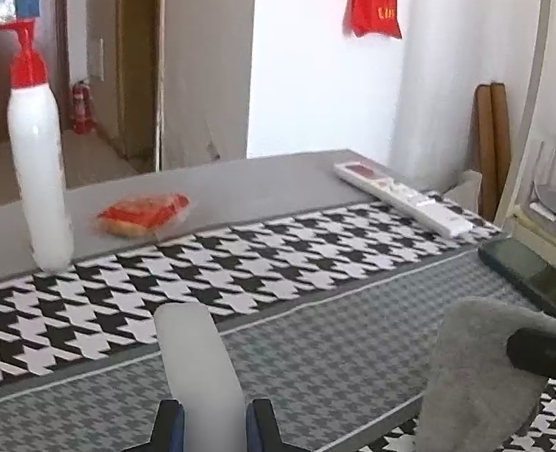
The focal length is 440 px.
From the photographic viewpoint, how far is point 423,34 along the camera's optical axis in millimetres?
1687

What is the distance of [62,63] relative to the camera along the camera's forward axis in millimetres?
3189

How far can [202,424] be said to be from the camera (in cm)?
11.9

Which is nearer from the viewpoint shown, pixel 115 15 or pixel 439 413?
pixel 439 413

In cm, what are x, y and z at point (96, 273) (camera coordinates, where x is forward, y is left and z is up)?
(31.8, 14.2, -3.5)

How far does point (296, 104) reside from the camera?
1.50 metres

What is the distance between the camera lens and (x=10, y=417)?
7.37 inches

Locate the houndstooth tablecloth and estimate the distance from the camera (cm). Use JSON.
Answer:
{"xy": [84, 296], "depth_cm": 29.1}

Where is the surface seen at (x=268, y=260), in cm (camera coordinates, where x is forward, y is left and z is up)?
(36.0, 0.8, -2.8)

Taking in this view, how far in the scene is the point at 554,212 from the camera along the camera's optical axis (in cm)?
136.4

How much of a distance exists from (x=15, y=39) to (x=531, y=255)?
3750 mm

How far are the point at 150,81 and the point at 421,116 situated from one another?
5.489 feet

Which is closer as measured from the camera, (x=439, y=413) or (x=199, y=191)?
(x=439, y=413)

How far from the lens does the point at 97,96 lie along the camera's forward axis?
315.0 centimetres

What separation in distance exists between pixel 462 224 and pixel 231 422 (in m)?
0.39

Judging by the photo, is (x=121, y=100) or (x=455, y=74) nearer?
(x=455, y=74)

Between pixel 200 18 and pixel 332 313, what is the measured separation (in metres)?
1.57

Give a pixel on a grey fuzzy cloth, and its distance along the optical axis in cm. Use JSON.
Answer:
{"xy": [468, 409], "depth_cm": 18.5}

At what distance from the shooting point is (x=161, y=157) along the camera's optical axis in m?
2.19
